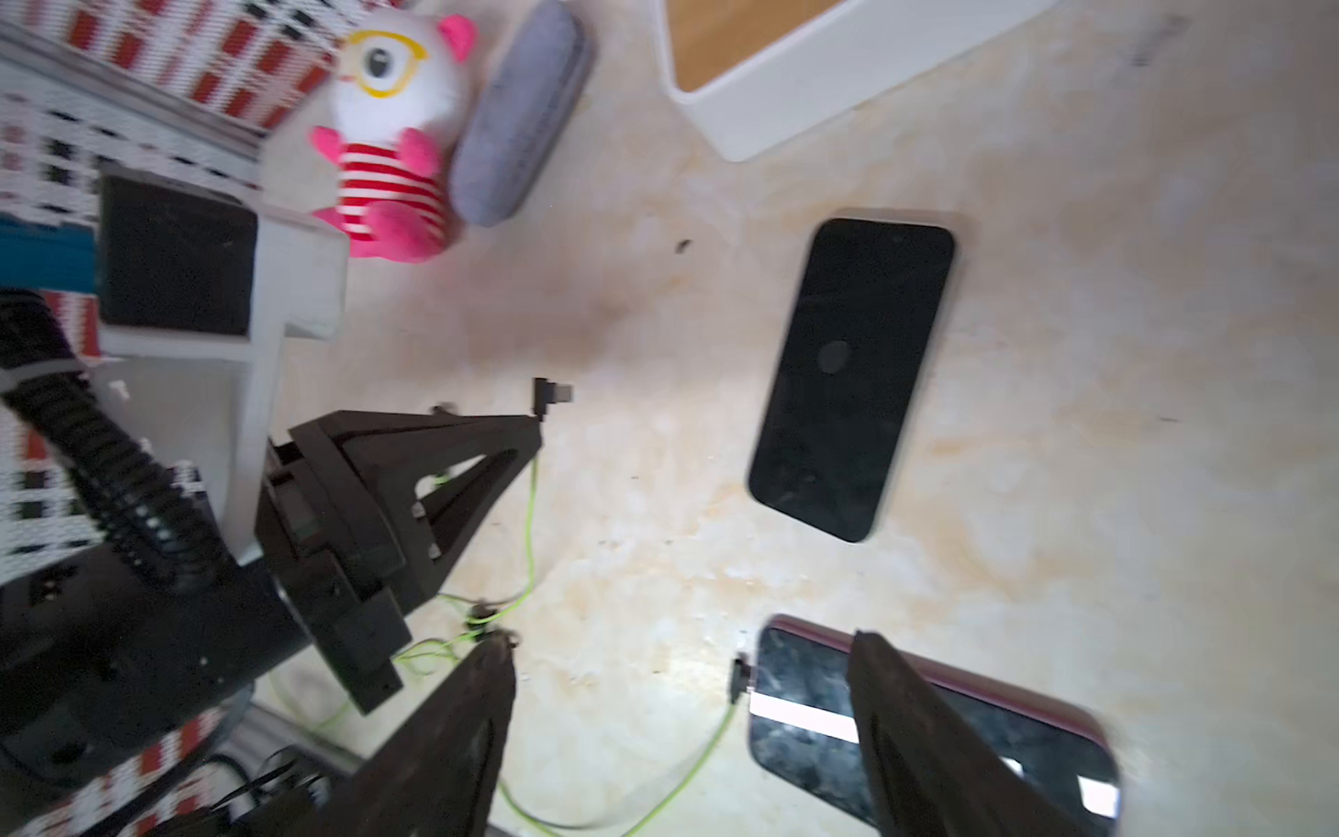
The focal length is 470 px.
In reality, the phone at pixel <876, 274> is 0.068m wide.
